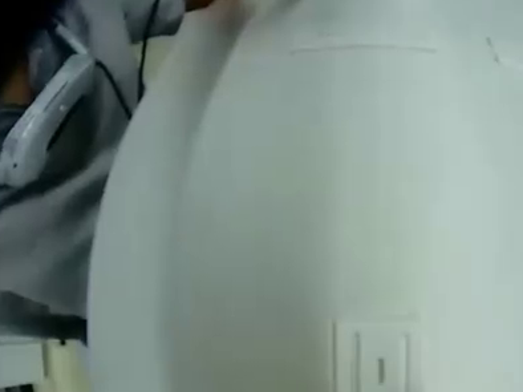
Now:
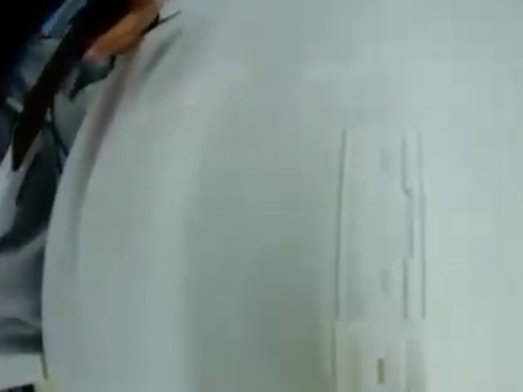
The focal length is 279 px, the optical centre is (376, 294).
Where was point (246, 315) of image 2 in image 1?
[522, 245]
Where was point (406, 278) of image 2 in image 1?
out of view
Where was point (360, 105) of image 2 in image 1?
out of view
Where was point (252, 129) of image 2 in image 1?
[483, 91]
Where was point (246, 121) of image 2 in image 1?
[472, 82]
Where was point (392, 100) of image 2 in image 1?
out of view
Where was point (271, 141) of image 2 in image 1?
[505, 107]
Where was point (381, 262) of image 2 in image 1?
out of view
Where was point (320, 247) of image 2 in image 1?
out of view
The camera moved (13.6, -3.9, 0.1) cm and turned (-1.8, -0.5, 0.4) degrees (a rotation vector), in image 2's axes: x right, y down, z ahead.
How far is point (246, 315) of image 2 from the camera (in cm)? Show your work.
Match in image 1: (522, 245)
Lens distortion: too large to triangulate
Estimated depth ≈ 12.2 cm
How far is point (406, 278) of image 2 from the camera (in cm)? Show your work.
Match in image 1: out of view, so can't triangulate
Estimated depth ≈ 12.3 cm
